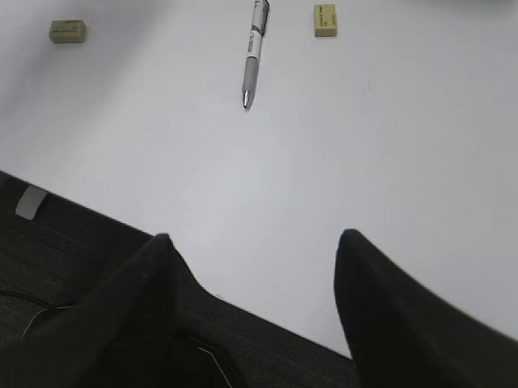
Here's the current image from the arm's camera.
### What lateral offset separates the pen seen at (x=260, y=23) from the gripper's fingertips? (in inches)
Right 0.4 inches

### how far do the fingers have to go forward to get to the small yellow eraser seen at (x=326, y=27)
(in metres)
Approximately 0.325 metres

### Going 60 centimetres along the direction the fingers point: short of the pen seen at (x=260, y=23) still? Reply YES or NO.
NO

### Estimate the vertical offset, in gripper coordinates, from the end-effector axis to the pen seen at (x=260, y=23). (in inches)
Up 1.9 inches

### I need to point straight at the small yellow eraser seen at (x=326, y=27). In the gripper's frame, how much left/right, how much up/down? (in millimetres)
Right 76 millimetres; up 46 millimetres

